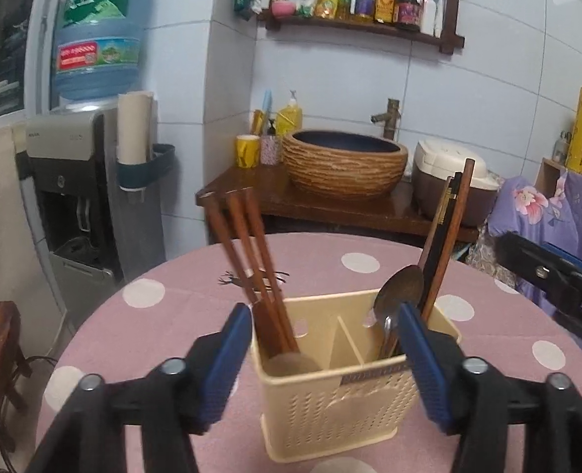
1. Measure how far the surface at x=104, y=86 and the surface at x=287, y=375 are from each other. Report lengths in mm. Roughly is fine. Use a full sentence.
The real-world distance between the surface at x=104, y=86 and the surface at x=287, y=375 is approximately 804 millimeters.
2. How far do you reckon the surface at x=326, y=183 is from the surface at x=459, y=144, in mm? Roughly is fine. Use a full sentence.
The distance from the surface at x=326, y=183 to the surface at x=459, y=144 is 671 millimeters.
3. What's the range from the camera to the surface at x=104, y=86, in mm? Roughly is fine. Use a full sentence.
From the viewpoint of this photo, the surface at x=104, y=86 is 609 millimeters away.
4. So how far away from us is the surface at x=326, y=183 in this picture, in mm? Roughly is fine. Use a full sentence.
From where the picture was taken, the surface at x=326, y=183 is about 797 millimeters away.
